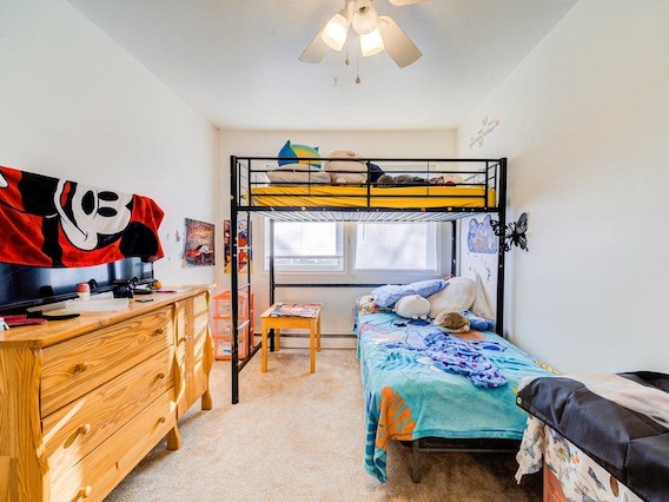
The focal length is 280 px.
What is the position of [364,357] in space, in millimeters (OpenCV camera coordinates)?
(246, 847, 2241)

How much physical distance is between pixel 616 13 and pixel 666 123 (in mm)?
702

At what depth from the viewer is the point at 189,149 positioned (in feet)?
10.3

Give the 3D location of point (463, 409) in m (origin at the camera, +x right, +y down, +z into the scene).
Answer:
(0.72, 0.88, 1.53)

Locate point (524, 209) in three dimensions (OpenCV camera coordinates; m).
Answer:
(1.53, -0.33, 2.18)

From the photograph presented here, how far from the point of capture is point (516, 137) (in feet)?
7.44

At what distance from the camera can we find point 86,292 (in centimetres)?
170

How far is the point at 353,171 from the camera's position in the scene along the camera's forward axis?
2363mm

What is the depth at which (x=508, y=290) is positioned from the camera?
2421mm

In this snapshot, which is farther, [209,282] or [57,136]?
[209,282]

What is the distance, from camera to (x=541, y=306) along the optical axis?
6.48 feet

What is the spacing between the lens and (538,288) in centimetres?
200

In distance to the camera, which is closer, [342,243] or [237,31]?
[237,31]

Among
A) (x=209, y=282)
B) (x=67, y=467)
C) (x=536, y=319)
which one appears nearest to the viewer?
(x=67, y=467)

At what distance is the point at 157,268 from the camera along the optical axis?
2610 mm

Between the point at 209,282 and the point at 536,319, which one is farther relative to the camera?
the point at 209,282

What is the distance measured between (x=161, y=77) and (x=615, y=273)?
3593 millimetres

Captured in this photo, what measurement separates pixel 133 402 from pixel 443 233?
3489 millimetres

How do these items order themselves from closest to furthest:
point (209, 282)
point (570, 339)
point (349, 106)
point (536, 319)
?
point (570, 339) < point (536, 319) < point (349, 106) < point (209, 282)

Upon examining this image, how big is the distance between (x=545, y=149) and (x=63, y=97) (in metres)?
3.09

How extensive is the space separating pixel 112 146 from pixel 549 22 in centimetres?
311

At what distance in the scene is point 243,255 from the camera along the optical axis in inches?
146

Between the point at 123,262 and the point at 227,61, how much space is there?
173cm
